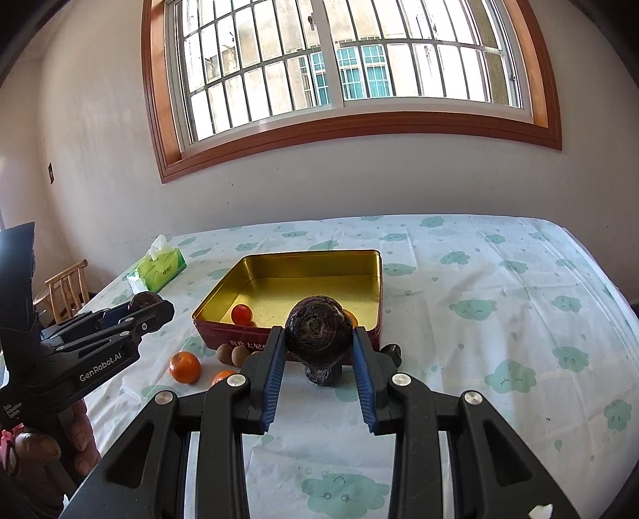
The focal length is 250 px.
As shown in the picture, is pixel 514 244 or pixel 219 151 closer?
pixel 514 244

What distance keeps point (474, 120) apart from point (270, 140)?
635 millimetres

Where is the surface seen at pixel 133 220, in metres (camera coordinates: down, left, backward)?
(-0.280, 1.004, -1.042)

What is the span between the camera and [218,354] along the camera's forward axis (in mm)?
272

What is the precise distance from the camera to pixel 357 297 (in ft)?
1.179

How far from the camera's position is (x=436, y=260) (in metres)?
0.408

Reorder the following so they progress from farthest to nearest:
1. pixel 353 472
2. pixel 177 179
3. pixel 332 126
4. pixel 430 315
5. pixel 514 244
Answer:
1. pixel 177 179
2. pixel 332 126
3. pixel 514 244
4. pixel 430 315
5. pixel 353 472

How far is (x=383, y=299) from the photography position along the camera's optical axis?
13.51 inches

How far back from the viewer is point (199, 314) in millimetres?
306

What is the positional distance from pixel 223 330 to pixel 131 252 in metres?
1.377

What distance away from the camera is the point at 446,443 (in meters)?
0.135

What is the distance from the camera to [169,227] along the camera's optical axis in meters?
0.995

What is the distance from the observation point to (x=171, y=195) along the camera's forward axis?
2.956ft

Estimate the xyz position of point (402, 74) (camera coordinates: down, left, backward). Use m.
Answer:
(-0.732, -0.313, -0.657)

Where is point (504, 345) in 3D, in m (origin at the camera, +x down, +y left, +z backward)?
(0.088, -0.221, -0.220)

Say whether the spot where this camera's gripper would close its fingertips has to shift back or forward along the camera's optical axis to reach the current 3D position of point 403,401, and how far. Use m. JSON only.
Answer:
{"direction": "back", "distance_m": 0.065}

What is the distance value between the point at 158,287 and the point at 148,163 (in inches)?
30.33

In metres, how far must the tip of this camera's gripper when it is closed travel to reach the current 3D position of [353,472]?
0.134

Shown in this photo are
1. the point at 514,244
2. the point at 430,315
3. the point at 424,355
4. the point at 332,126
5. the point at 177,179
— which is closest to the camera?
the point at 424,355

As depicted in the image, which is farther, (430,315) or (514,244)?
(514,244)

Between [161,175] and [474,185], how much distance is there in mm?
1193

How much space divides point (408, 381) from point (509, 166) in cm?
81.9

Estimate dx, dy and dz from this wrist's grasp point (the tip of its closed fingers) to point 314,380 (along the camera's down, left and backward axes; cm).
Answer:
(7.3, 0.5, -10.1)

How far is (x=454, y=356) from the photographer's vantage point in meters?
0.231

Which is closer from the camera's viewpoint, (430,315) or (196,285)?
(430,315)

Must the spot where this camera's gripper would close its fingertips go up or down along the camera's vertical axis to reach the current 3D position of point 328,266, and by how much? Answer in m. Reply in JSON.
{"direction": "up", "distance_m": 0.045}

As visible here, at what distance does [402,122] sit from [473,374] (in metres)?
0.653
